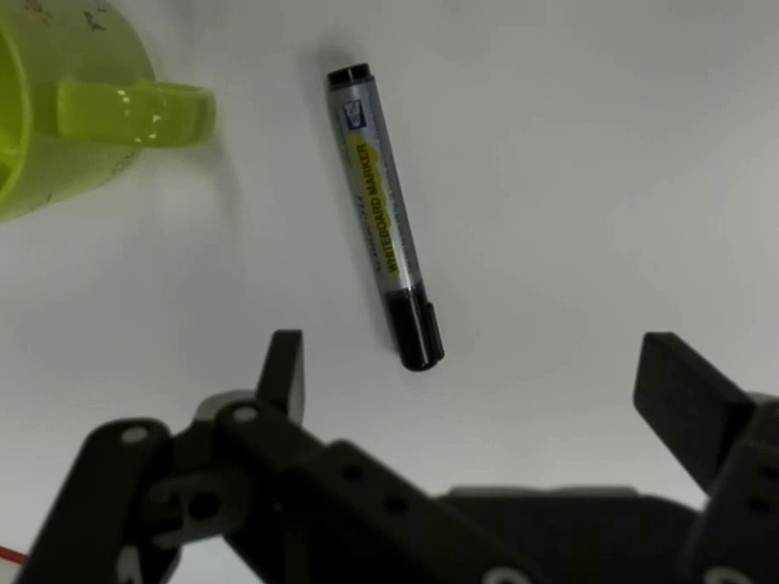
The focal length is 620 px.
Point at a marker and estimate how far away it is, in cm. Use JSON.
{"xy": [352, 85], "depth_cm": 23.3}
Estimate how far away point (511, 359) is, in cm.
28.1
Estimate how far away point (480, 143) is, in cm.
25.3
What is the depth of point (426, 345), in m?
0.264
